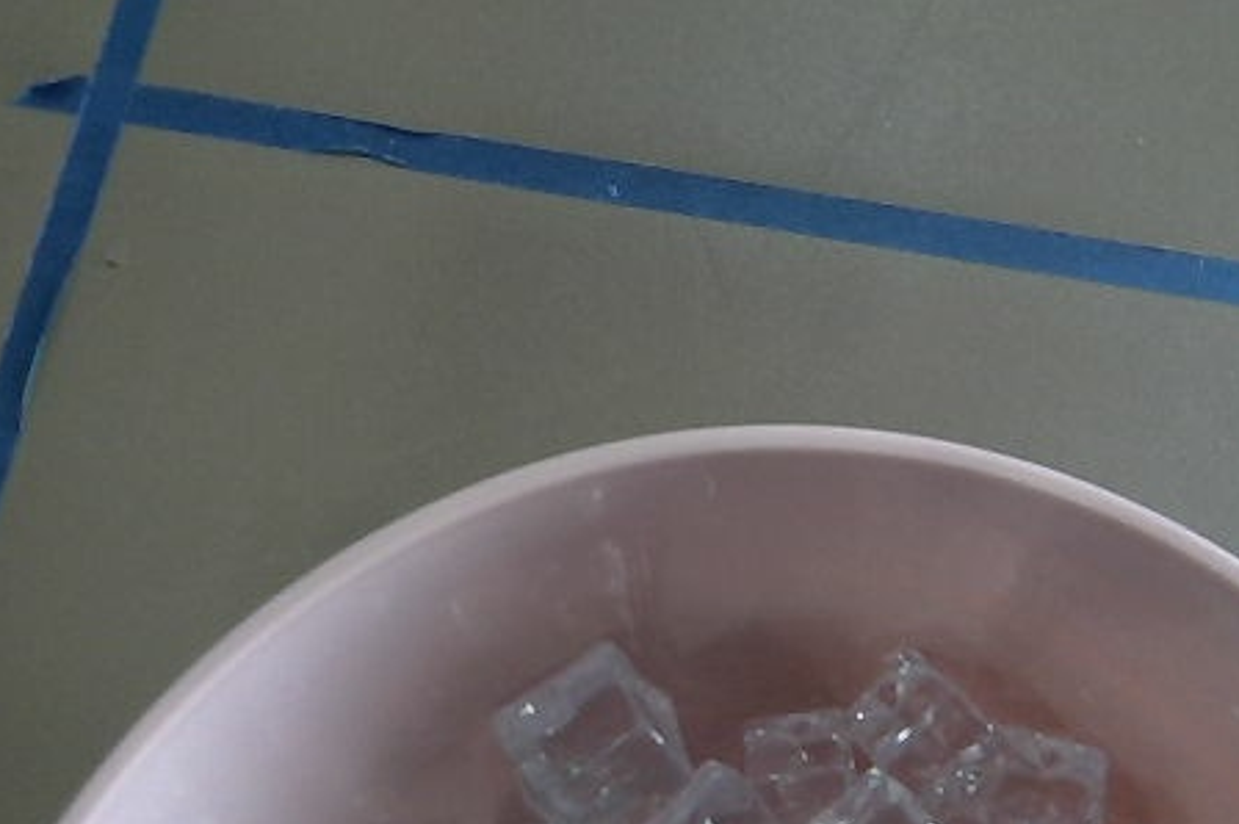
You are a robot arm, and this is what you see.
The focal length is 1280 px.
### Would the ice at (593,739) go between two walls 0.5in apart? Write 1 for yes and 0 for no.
0

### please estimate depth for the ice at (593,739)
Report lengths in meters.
0.212m

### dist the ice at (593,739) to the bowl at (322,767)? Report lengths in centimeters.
4.5cm

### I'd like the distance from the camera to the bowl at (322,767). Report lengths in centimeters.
18.6cm

